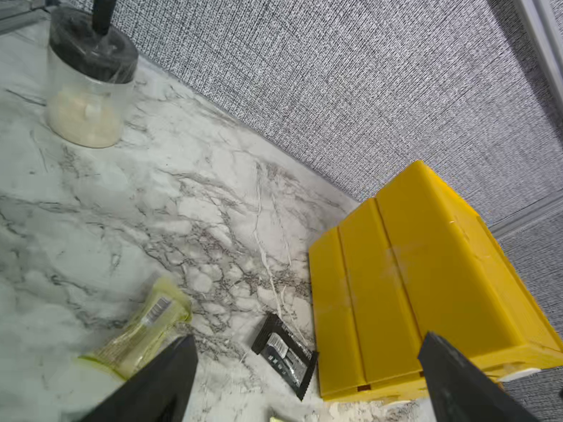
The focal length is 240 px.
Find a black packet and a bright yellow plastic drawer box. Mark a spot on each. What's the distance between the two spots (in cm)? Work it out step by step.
Black packet: pixel (287, 354), depth ≈ 27.2 cm
Bright yellow plastic drawer box: pixel (411, 268), depth ≈ 25.2 cm
Difference in the image plane ≈ 16.2 cm
Depth difference = 27.2 - 25.2 = 2.0 cm
Total distance = √(difference in the image plane² + depth difference²) = √(16.2² + 2.0²) = 16.3 cm
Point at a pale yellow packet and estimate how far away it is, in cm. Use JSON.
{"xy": [131, 349], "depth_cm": 19.0}
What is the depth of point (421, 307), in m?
0.23
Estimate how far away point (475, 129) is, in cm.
57.5
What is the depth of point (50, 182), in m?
0.23
